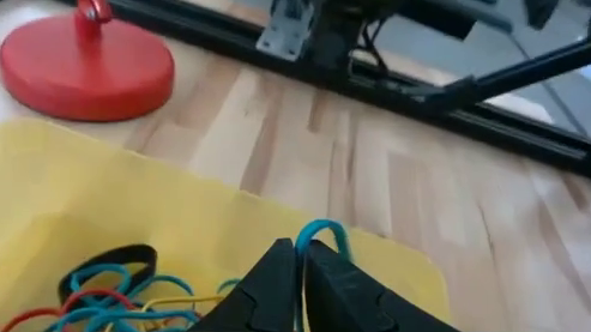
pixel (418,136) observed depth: 18 in
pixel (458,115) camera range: 19 in
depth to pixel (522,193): 17 in
